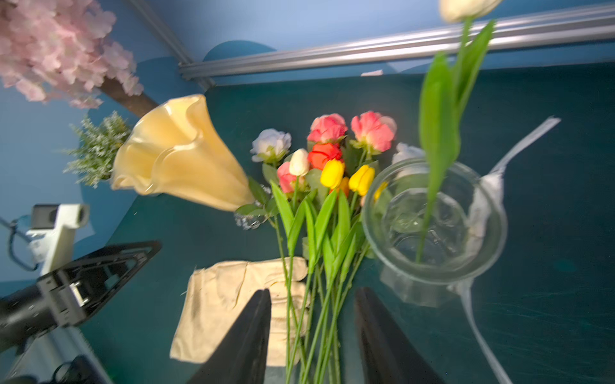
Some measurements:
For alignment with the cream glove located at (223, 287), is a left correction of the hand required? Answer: Yes.
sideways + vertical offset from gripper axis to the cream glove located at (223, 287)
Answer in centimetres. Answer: Left: 15.6 centimetres, down: 24.6 centimetres.
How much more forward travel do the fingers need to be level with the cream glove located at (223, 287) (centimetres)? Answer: Around 20.6 centimetres.
